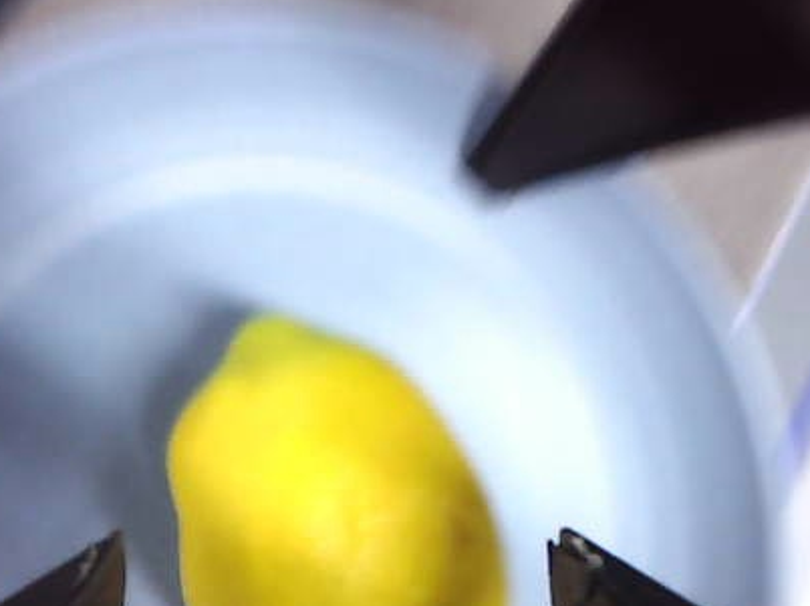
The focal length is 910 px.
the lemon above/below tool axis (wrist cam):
Down 0.015 m
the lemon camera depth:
0.159 m
